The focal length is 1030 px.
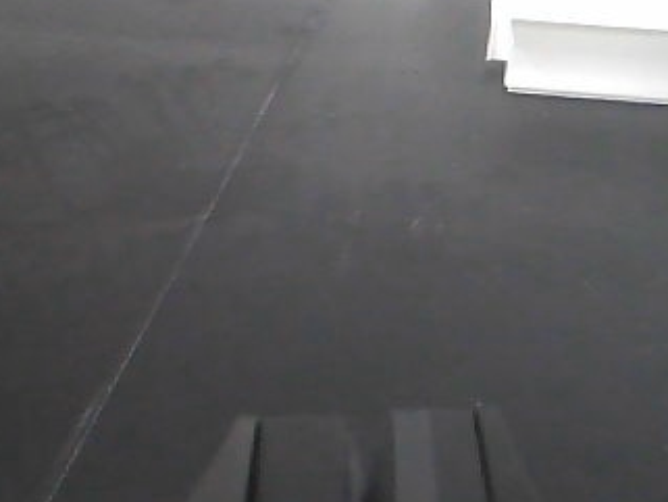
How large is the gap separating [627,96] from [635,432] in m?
0.295

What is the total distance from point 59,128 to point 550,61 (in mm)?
278

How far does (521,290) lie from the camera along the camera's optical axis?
425 millimetres

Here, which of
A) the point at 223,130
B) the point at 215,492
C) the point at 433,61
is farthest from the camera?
the point at 433,61

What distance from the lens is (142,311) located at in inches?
16.14

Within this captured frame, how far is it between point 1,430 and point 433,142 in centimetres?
28.2

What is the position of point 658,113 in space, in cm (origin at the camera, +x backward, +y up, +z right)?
(-58.3, 7.9, 18.6)

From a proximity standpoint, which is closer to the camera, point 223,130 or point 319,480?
point 319,480

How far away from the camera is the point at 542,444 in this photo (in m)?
0.345

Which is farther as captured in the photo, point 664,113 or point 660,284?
point 664,113

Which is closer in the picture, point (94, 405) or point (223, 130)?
point (94, 405)

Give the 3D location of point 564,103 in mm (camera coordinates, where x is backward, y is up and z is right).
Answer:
(-592, 86, 134)

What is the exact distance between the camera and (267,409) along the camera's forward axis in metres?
0.360

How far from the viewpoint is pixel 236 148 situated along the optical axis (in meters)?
0.535

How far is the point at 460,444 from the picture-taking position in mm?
102

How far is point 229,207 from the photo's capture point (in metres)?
0.482

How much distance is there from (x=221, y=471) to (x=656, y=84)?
53.6cm

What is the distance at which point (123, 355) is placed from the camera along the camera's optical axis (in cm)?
38.6

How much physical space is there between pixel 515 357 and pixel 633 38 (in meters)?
0.263

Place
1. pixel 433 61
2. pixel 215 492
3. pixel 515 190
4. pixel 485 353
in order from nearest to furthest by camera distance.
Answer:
pixel 215 492, pixel 485 353, pixel 515 190, pixel 433 61

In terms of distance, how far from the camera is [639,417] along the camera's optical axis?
14.08 inches

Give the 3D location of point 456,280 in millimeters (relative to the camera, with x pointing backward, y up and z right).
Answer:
(-430, -12, 52)

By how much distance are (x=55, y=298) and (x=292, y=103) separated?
21.9 cm
